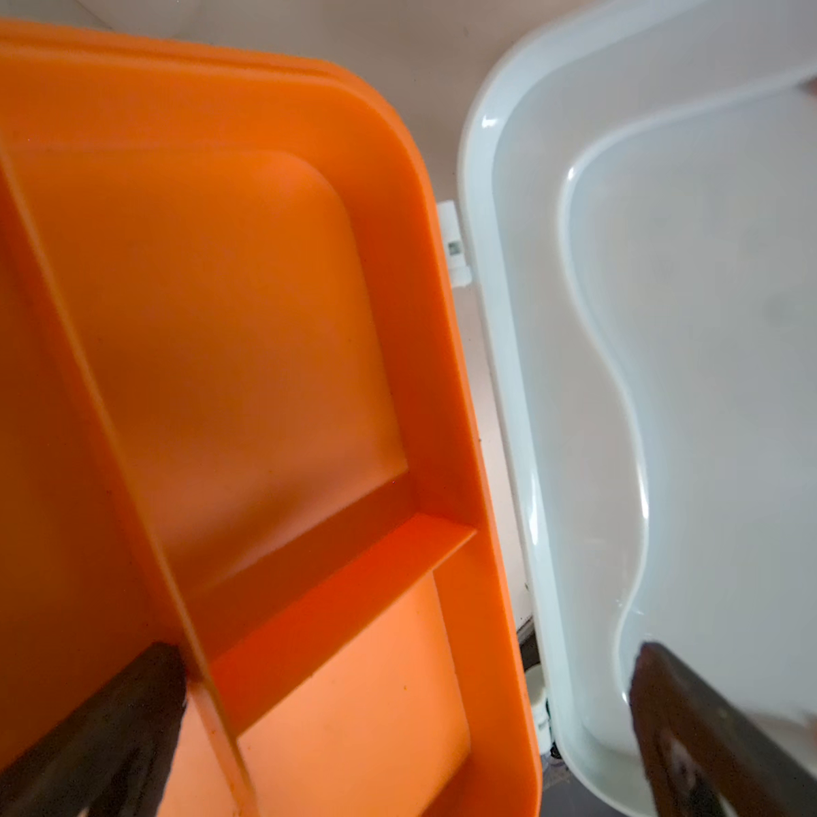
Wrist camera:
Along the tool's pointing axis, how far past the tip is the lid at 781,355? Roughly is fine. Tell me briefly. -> 5 centimeters from the fingertips.
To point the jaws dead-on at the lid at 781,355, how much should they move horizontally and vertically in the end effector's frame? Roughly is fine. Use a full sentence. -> The gripper should go 10 centimeters to the right and 5 centimeters up.
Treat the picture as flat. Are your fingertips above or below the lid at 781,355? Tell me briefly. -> The fingertips appear below the lid at 781,355 in the picture.
